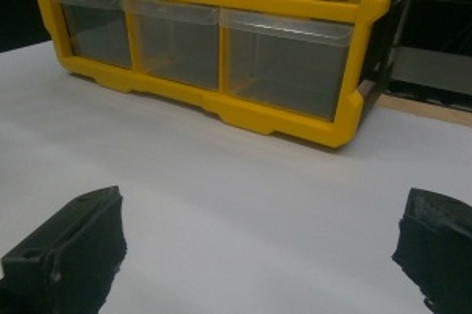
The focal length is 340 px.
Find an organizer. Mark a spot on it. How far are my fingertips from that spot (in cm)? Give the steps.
Where the fingertips would meet: pixel (253, 207), depth ≈ 11.2 cm
Organizer: pixel (280, 63), depth ≈ 29.6 cm
Ahead = object depth − fingertip depth = 29.6 − 11.2 = 18.4 cm
Right of the fingertips ≈ 3.9 cm
Down from the fingertips ≈ -11.5 cm
Distance = √(ahead² + right² + down²) = √(18.4² + 3.9² + (-11.5)²) = 22.0 cm
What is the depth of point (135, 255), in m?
0.208
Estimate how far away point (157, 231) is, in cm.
22.4
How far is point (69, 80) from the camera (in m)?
0.445
